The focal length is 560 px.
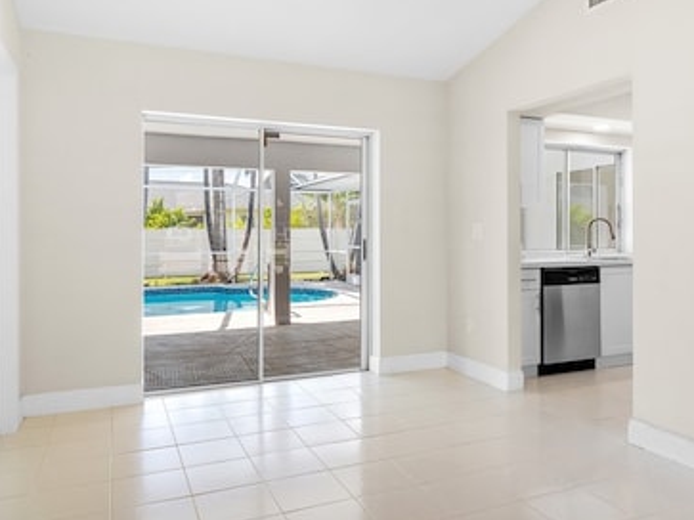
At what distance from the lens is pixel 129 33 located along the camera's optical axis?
12.6 ft

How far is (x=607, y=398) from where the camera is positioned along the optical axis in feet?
13.3

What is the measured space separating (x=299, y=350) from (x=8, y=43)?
3.56 meters

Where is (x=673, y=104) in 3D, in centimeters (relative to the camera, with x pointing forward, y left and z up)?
(288, -172, 82)

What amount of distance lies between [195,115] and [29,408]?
7.52 feet

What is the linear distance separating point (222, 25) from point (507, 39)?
2.07 m

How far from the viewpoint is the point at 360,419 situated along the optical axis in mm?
3680

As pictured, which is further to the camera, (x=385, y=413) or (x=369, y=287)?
(x=369, y=287)

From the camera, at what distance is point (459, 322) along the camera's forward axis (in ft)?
15.9

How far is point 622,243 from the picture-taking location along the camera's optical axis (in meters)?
6.12

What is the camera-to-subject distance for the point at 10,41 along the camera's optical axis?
10.8ft

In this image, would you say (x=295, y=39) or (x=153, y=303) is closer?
(x=295, y=39)

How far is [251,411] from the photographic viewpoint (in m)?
3.88

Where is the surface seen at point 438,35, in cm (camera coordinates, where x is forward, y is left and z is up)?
(415, -69, 169)

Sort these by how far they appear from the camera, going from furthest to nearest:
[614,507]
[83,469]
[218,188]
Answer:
[218,188], [83,469], [614,507]

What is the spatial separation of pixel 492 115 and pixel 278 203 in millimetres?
2324

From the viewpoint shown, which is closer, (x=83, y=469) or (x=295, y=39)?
(x=83, y=469)

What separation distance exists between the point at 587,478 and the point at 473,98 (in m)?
3.03

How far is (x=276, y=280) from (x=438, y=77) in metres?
2.78

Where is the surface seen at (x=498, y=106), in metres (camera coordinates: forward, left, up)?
(4.27, -1.17, 1.19)

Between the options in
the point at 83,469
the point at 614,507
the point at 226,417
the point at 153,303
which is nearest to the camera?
the point at 614,507

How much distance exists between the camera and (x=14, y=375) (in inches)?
141

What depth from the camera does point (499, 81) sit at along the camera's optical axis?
166 inches
